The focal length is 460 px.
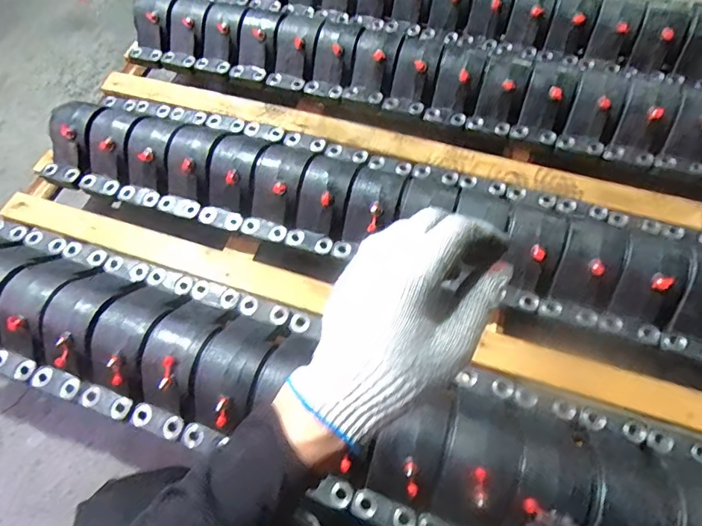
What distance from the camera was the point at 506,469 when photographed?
551mm

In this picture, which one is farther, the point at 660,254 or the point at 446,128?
the point at 446,128

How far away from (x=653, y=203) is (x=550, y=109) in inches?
9.68

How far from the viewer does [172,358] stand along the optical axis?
24.88 inches

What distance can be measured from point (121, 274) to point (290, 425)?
0.669 m

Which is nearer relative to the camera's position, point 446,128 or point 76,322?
point 76,322

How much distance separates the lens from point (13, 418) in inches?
33.71

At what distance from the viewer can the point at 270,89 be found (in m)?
0.970

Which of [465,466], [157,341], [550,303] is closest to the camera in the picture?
[465,466]

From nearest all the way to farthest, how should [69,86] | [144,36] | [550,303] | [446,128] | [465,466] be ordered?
[465,466] → [550,303] → [446,128] → [144,36] → [69,86]

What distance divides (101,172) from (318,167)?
0.450 m

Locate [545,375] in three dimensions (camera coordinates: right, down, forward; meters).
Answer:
(0.295, 0.170, 0.714)

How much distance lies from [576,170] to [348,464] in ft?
2.191

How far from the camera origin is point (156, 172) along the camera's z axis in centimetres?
84.2

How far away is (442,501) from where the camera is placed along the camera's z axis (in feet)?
1.921

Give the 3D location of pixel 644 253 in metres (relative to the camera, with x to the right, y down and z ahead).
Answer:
(0.423, -0.013, 0.685)

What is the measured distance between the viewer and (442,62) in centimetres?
87.9

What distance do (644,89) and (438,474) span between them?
2.408 ft

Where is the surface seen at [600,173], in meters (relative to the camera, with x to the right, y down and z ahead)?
(0.458, -0.164, 0.870)

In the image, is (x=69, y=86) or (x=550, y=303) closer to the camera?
(x=550, y=303)

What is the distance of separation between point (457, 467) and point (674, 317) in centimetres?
39.3

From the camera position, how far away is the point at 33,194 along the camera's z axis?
976mm

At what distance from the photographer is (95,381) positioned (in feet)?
2.263
